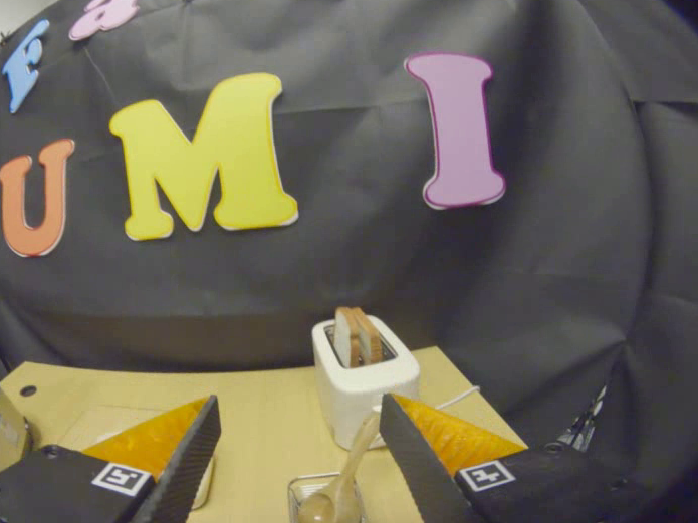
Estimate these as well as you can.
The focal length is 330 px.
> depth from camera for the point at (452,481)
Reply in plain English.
It's about 6.8 cm away.
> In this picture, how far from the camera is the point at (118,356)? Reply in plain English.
That's 62.2 cm.
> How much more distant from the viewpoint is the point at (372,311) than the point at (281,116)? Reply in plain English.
10.2 cm farther.
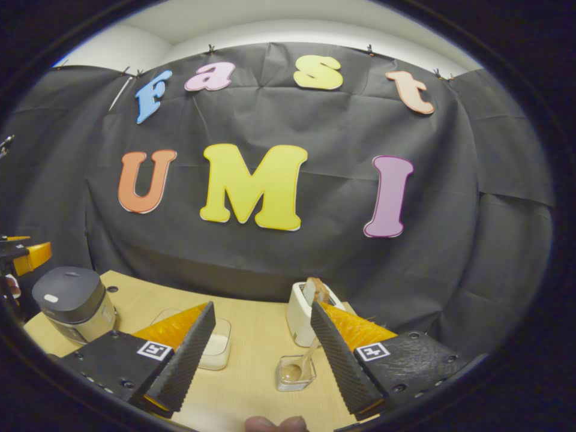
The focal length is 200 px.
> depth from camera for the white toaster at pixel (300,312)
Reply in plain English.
It's about 46.3 cm away.
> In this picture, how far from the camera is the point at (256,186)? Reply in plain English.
That's 62.5 cm.
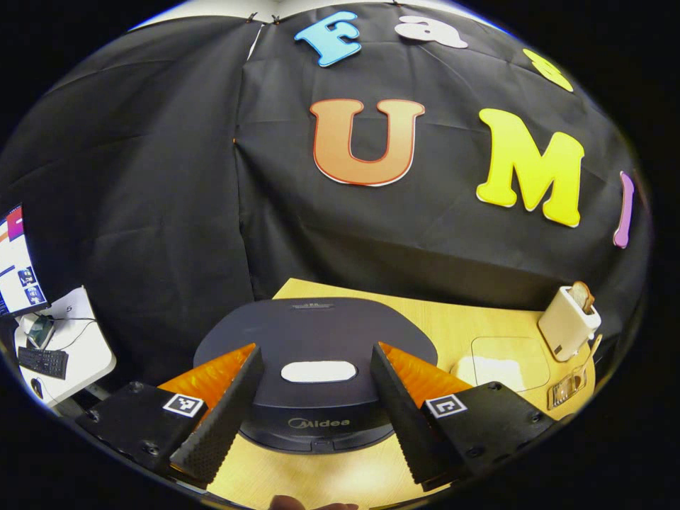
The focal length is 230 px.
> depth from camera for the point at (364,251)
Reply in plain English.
It's about 62.2 cm away.
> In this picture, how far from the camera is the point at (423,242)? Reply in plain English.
That's 54.9 cm.
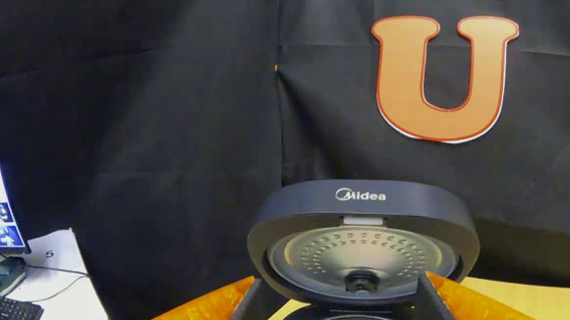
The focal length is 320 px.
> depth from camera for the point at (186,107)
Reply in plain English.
It's about 74.7 cm away.
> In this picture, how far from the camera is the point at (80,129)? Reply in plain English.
That's 64.4 cm.
